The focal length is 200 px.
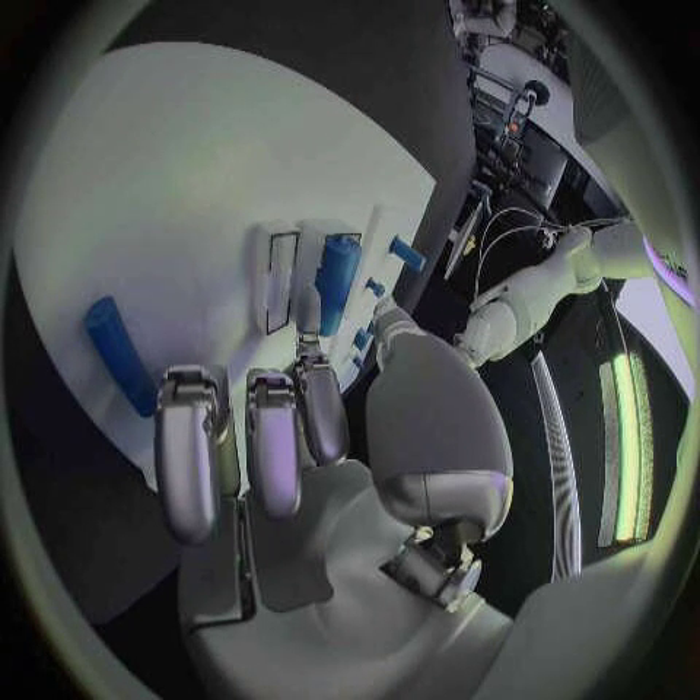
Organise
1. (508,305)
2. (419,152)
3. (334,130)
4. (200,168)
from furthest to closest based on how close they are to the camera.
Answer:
(508,305)
(419,152)
(334,130)
(200,168)

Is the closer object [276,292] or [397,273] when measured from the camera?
[276,292]

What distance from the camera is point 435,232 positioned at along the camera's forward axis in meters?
0.38

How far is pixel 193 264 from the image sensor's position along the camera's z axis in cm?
7.0

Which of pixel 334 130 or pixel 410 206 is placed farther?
pixel 410 206

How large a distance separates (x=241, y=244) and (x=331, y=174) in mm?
67

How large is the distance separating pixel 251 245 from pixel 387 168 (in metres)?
0.13

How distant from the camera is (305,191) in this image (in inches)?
3.89

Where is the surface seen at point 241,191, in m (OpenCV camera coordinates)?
(-0.048, -0.058, 0.071)

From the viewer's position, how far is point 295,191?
94mm

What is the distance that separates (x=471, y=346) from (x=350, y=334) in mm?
229

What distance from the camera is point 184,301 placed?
0.07m

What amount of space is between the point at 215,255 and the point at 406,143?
179mm

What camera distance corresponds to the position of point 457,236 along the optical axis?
4.102 feet

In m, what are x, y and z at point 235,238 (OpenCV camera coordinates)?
(-0.054, -0.044, 0.082)

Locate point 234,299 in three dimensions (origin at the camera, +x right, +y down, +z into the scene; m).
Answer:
(-0.064, -0.023, 0.101)

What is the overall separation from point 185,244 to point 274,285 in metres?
0.05

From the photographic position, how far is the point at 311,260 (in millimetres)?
114

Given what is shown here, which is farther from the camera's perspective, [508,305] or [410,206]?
[508,305]

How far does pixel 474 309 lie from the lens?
0.34 m

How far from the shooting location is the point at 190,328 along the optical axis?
0.276 ft

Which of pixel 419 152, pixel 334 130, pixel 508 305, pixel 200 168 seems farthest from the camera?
pixel 508 305

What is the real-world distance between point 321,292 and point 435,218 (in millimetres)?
333
